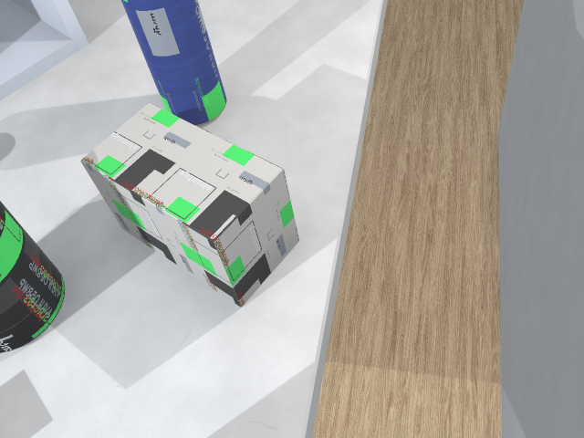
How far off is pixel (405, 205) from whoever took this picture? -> 155.0 centimetres
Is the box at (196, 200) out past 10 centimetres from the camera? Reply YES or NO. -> YES
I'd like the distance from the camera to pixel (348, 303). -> 139.8 centimetres
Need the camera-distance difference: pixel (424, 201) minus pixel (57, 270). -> 114.0 centimetres
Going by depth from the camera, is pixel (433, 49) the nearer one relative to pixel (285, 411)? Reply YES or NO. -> NO
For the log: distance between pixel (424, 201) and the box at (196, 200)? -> 127.1 centimetres
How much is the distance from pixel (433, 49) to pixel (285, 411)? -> 177.6 centimetres
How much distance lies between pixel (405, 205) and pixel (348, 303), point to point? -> 32.7 centimetres
